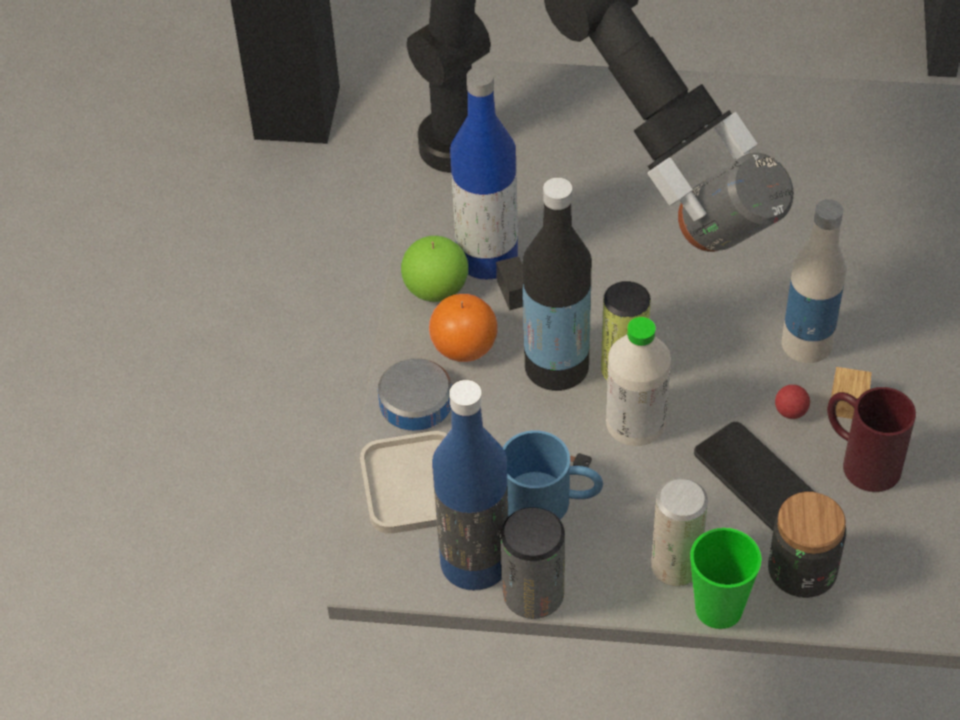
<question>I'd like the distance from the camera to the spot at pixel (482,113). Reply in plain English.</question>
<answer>The z-distance from the camera to the spot at pixel (482,113) is 2.2 m.</answer>
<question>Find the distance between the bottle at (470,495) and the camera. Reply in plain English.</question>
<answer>The bottle at (470,495) has a depth from the camera of 1.9 m.</answer>
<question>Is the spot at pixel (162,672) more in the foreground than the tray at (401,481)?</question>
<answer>No</answer>
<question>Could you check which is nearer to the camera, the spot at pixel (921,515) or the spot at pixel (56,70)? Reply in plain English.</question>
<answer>Between the spot at pixel (921,515) and the spot at pixel (56,70), the one more in the foreground is the spot at pixel (921,515).</answer>
